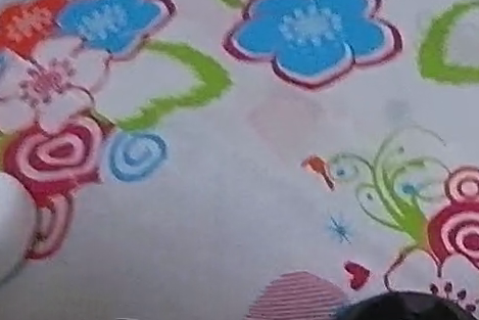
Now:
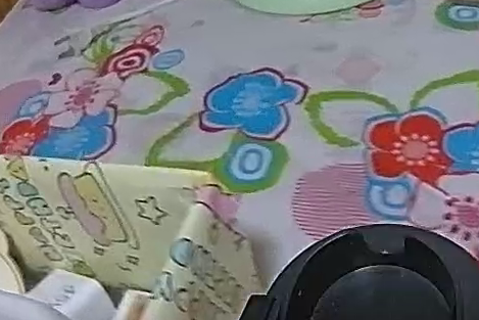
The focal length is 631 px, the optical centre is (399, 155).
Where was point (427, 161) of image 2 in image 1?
[35, 32]
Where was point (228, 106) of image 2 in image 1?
out of view
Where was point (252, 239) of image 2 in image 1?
out of view
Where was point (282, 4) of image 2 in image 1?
out of view
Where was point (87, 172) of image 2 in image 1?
out of view
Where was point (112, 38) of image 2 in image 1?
out of view
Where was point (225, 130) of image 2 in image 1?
out of view
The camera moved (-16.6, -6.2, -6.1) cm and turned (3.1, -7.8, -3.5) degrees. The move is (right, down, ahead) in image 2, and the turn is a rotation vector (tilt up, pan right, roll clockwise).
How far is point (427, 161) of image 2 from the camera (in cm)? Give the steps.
Match in image 1: (35, 32)
Lens distortion: too large to triangulate
Depth by eye: about 37.9 cm
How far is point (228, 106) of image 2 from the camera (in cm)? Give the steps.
Match in image 1: out of view, so can't triangulate
Depth by eye: about 43.4 cm
